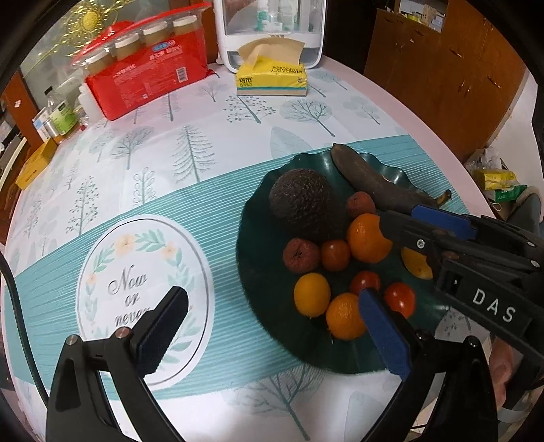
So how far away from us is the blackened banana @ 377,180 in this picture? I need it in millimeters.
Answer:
About 202 millimeters
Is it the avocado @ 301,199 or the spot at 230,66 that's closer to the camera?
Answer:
The avocado @ 301,199
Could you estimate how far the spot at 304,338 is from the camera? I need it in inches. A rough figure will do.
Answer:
About 6 inches
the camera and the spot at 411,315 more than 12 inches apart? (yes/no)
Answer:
No
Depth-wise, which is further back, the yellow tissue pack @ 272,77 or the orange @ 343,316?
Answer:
The yellow tissue pack
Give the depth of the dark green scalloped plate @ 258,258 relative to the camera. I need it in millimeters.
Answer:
About 184 millimeters
